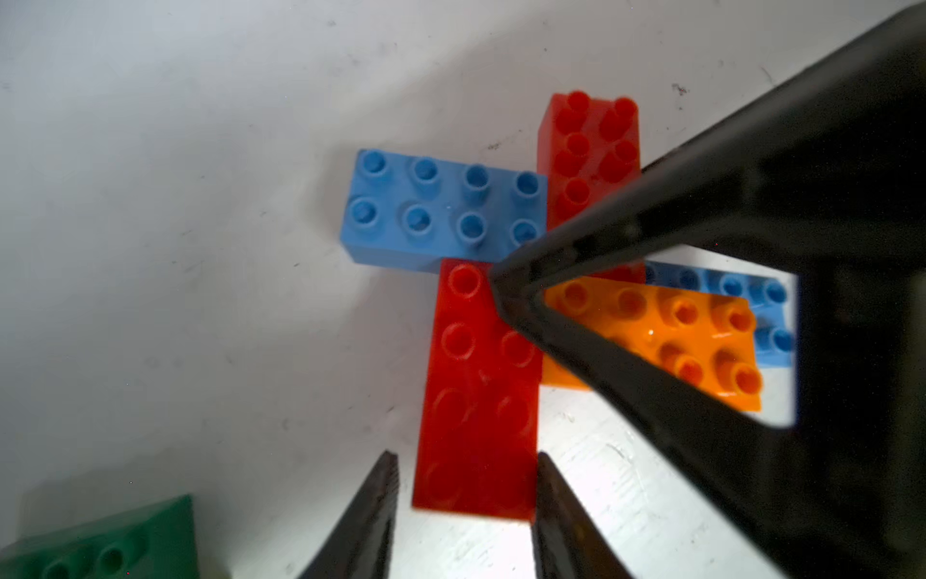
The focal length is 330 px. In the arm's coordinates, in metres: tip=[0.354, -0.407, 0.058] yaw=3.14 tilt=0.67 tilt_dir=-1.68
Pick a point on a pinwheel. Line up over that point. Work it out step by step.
Pinwheel: at (441, 211)
Where the gripper would land: (461, 466)
Offset right in the image ≈ -0.006 m
Offset up in the image ≈ 0.073 m
Image right, in the arm's axes = (cos(yaw), sin(yaw)) = (cos(3.14), sin(3.14)) = (-1.000, 0.002)
Image up, in the arm's axes = (-sin(yaw), cos(yaw)) = (-0.002, -1.000)
Move = offset right × image right + offset up × image up = -0.006 × (-1.000, 0.002) + 0.073 × (-0.002, -1.000) = (0.006, -0.073) m
Target = tip + move = (0.354, -0.407) + (0.006, -0.073) = (0.360, -0.480) m
Length of the move = √(0.006² + (-0.073)²) = 0.073 m
Already lined up (within 0.02 m)? 0.073 ≥ 0.02, so no
